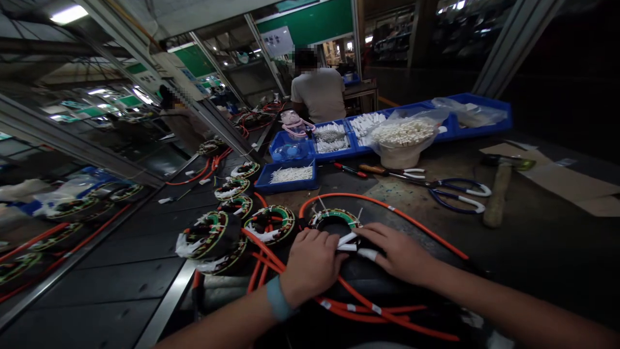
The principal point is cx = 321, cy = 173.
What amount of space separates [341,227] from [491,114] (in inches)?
24.82

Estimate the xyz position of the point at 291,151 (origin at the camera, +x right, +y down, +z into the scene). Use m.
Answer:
(-0.096, -0.093, 0.484)

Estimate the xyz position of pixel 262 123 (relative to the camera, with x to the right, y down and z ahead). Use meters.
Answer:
(-0.491, -0.549, 1.248)

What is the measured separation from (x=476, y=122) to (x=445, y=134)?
10.3cm

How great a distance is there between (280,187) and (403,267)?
1.253 feet

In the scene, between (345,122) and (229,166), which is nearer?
(345,122)

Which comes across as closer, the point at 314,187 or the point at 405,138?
the point at 405,138

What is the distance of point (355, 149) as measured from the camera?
531 millimetres

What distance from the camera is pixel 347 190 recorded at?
45.8 cm

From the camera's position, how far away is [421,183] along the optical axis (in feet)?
1.32

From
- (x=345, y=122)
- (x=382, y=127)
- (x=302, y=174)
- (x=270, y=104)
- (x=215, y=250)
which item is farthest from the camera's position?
(x=270, y=104)

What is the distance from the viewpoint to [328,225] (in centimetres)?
36.7

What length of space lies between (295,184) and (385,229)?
29.6 cm

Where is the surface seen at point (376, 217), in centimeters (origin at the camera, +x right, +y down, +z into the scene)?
(13.3, 14.2, 36.7)

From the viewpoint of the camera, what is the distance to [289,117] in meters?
0.56

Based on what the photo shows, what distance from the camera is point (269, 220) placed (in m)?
0.42

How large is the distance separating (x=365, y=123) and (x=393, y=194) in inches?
14.28

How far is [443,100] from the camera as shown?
573 mm

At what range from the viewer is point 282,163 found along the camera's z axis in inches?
22.23

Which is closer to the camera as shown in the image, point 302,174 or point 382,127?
point 382,127

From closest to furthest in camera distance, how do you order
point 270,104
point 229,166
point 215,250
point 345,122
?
point 215,250 → point 345,122 → point 229,166 → point 270,104

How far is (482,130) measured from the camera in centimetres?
48.3

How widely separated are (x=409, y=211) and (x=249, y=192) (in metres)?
0.49
